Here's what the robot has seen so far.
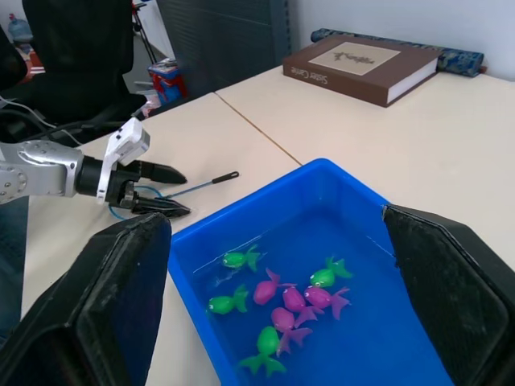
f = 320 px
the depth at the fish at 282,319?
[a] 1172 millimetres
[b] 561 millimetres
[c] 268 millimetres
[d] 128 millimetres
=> [c] 268 millimetres
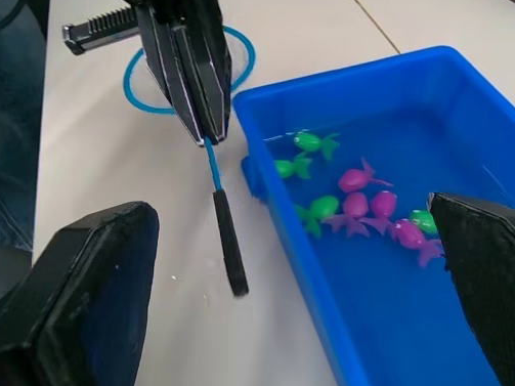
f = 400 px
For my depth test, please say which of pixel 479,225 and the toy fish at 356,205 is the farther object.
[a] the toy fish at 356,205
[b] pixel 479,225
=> [a] the toy fish at 356,205
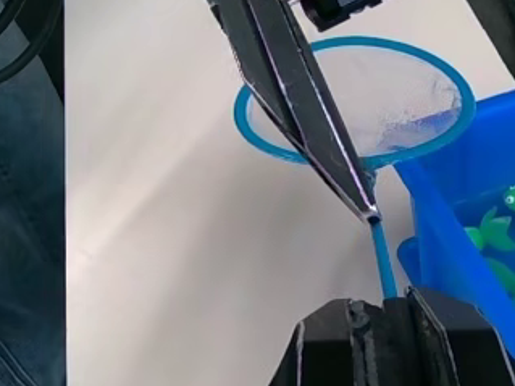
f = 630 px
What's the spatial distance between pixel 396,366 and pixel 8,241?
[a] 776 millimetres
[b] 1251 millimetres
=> [a] 776 millimetres
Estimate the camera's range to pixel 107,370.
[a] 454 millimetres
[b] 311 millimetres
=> [b] 311 millimetres
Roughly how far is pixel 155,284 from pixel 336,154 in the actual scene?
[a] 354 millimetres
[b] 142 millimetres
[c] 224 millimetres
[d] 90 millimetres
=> [c] 224 millimetres
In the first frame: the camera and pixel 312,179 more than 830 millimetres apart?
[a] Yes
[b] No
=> [b] No
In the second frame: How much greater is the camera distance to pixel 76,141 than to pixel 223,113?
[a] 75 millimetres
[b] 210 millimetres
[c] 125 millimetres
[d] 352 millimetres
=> [b] 210 millimetres
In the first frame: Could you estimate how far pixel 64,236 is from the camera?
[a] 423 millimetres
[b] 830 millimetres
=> [a] 423 millimetres
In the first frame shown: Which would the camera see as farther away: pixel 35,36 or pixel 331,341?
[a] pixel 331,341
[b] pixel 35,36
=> [b] pixel 35,36
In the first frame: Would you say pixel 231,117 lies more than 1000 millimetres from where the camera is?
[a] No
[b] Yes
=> [a] No
